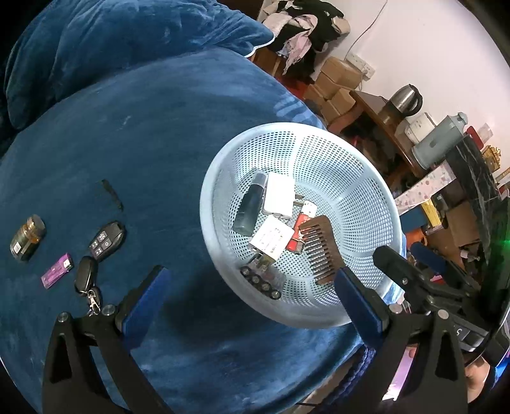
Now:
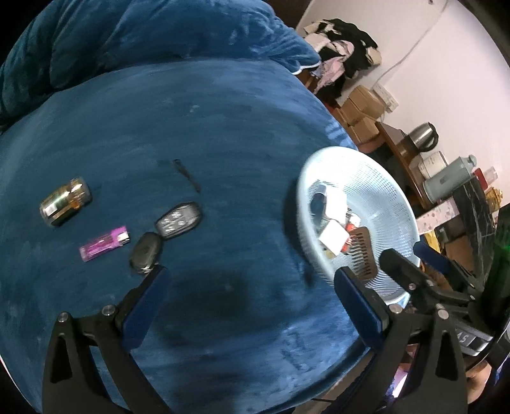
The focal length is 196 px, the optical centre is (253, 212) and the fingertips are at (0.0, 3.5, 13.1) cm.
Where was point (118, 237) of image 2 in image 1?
[64, 264]
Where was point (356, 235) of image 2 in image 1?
[312, 227]
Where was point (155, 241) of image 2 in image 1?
[89, 265]
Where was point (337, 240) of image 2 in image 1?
[277, 239]
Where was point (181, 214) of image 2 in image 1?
[106, 235]
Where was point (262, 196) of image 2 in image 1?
[186, 200]
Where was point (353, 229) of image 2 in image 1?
[306, 220]
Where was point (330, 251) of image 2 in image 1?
[266, 254]
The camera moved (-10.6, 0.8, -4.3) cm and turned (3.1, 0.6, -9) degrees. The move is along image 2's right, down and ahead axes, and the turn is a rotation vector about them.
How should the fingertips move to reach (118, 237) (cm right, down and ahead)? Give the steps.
Match in image 1: (64, 264)
Lens distortion: too large to triangulate
Estimated depth: about 20.7 cm
Right of the camera: about -17.4 cm
Down from the camera: about 3.1 cm
From the fingertips = (right, down, depth) - fingertips = (-17.4, 3.1, 20.7) - (0.0, 3.5, 13.1) = (-17.4, -0.4, 7.6) cm
Would closing now pinch that exact spot? no
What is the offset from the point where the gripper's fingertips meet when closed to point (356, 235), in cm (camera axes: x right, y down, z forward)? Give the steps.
Match in image 1: (312, 227)
Lens distortion: too large to triangulate
Estimated depth: about 30.1 cm
Right of the camera: about 17.5 cm
Down from the camera: about 3.8 cm
From the fingertips = (right, down, depth) - fingertips = (17.5, 3.8, 30.1) - (0.0, 3.5, 13.1) = (17.5, 0.3, 17.0) cm
Would closing now pinch that exact spot? no
